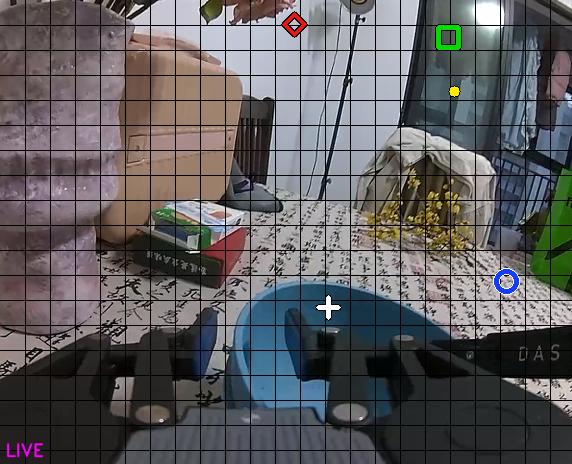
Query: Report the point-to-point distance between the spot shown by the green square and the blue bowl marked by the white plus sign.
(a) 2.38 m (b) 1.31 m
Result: (a)
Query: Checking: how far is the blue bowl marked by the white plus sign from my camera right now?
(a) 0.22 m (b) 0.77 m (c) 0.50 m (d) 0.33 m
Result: (a)
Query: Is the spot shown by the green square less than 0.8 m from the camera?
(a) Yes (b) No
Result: (b)
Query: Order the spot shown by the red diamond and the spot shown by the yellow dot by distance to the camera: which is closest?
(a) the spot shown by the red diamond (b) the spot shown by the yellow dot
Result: (a)
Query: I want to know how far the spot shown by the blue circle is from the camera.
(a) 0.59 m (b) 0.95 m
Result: (a)
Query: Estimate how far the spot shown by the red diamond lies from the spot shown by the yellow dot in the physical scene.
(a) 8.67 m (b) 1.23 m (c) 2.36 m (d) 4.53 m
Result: (b)
